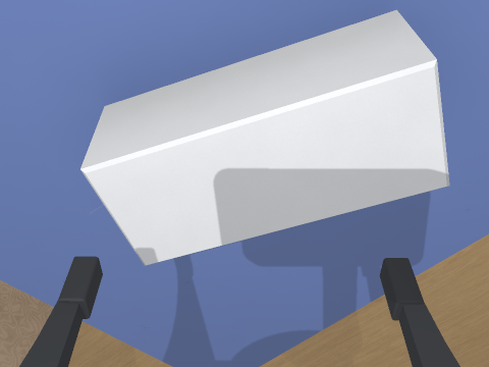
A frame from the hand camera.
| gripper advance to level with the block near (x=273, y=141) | 0.048m |
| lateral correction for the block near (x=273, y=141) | right |
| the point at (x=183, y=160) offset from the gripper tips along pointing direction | 0.047m |
